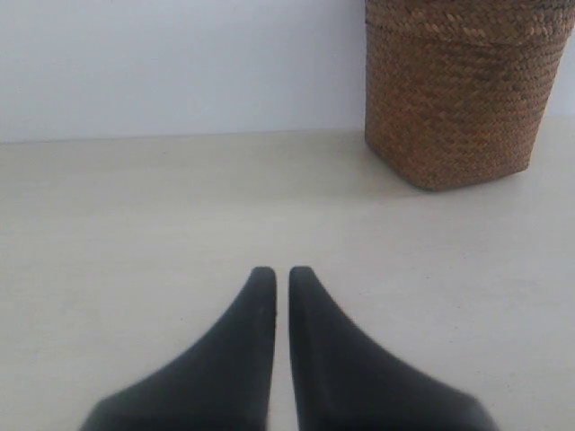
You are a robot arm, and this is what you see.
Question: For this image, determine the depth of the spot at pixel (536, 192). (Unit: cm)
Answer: 52.5 cm from the camera.

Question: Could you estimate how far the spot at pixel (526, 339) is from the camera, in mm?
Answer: The camera is 341 mm from the spot at pixel (526, 339).

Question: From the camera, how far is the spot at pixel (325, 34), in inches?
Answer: Maybe 24.2 in.

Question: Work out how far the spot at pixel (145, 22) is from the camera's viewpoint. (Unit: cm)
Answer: Depth: 58.3 cm.

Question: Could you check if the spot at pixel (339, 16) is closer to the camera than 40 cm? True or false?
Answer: False.

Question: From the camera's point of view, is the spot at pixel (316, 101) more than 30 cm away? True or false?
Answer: True.

